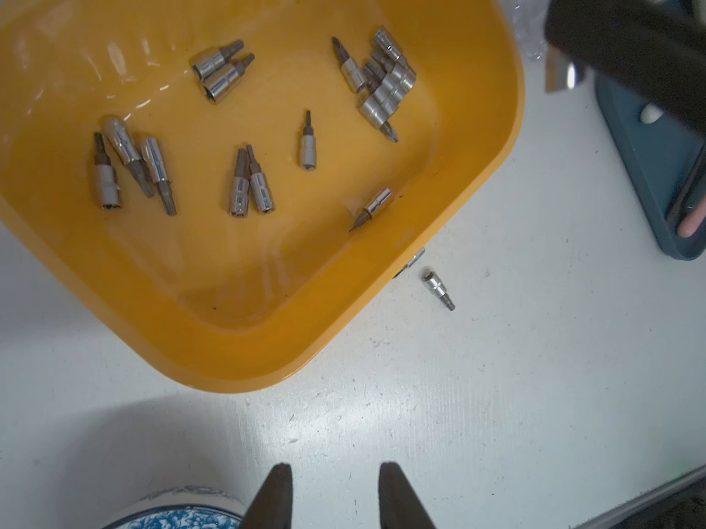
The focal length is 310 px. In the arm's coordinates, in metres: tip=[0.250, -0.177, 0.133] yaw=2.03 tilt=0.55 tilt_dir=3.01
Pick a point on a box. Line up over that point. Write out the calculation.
Box: pixel (216, 378)
Spot straight below the gripper: (252, 365)
Error right in the image ≈ -0.025 m
Error up in the image ≈ 0.013 m (measured in the arm's xy plane; from this camera angle, the point appears below the landing spot)
Image right, in the arm's axes = (cos(yaw), sin(yaw)) = (cos(2.03), sin(2.03)) = (-0.443, 0.896)
Image up, in the arm's axes = (-sin(yaw), cos(yaw)) = (-0.896, -0.443)
Move = error right × image right + error up × image up = -0.025 × (-0.443, 0.896) + 0.013 × (-0.896, -0.443) = (-0.001, -0.028) m
Goal = tip + move = (0.250, -0.177) + (-0.001, -0.028) = (0.249, -0.205) m
Length of the move = √((-0.001)² + (-0.028)²) = 0.028 m
Lined up before moving (within 0.02 m)? 0.028 ≥ 0.02, so no
